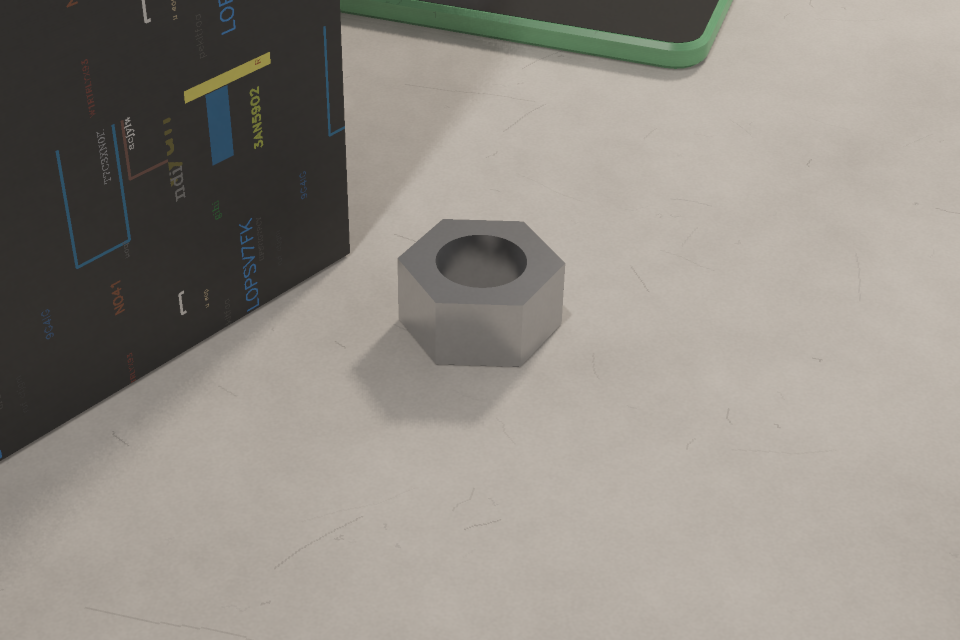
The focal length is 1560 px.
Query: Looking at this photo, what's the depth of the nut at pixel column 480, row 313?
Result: Approx. 33.1 cm.
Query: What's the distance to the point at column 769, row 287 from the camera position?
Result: Approx. 36.5 cm.
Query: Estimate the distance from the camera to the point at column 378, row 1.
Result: Approx. 46.6 cm.
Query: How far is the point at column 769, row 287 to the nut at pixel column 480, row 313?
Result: Approx. 7.6 cm.
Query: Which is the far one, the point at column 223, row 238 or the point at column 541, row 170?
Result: The point at column 541, row 170.
